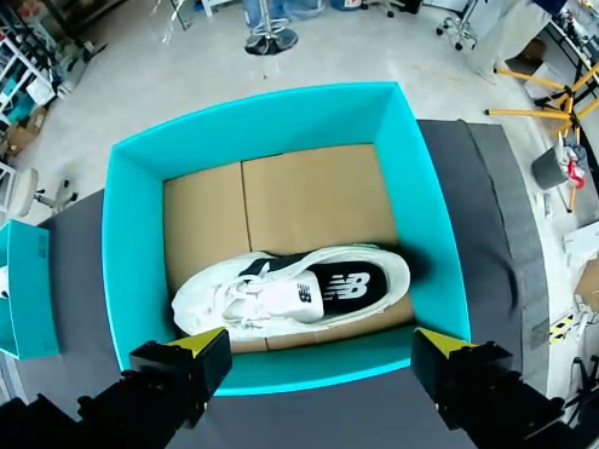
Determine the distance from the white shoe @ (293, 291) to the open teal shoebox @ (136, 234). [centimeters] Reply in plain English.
It's about 22.7 centimetres.
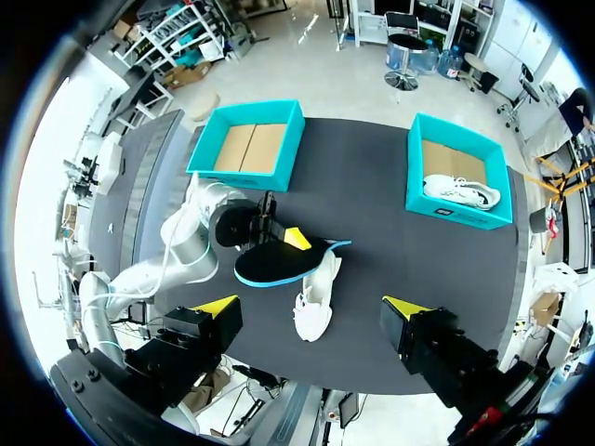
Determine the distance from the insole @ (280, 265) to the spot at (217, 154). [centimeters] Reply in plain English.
It's about 71.4 centimetres.
